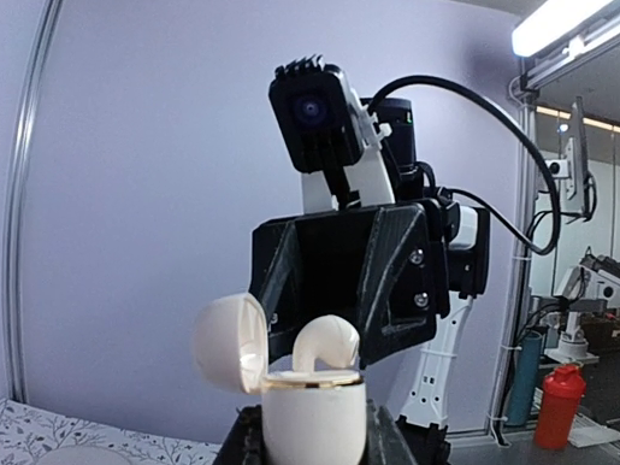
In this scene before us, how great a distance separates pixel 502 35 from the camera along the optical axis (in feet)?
2.456

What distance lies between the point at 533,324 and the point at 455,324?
352mm

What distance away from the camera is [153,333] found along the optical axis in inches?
28.50

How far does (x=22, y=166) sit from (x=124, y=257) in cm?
30.2

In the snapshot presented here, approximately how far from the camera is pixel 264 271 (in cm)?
17.9

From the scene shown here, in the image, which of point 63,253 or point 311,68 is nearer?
point 311,68

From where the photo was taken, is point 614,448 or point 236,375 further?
point 614,448

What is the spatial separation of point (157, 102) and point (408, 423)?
2.277ft

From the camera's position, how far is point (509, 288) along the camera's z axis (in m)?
0.758

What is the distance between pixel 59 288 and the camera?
713 mm

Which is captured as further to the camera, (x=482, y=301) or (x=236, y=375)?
(x=482, y=301)

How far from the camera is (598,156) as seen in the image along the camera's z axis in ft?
11.306

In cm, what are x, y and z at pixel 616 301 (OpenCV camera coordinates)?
(66.3, 15.7, 71.0)

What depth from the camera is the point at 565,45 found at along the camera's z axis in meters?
0.533

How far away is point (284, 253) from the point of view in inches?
7.57

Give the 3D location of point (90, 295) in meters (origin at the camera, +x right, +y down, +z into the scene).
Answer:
(-0.426, 0.126, 0.717)

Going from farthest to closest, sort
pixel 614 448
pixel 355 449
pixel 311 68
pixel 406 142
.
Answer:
1. pixel 614 448
2. pixel 406 142
3. pixel 311 68
4. pixel 355 449

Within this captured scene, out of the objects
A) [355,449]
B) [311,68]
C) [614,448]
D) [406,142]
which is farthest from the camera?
[614,448]

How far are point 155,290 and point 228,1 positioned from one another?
583 mm

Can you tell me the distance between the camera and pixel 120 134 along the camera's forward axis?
71.7 centimetres

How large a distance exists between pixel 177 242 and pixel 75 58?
1.489 ft

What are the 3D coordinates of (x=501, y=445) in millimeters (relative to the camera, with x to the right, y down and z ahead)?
(385, 434, 696)

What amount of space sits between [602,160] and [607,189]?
11.91 inches
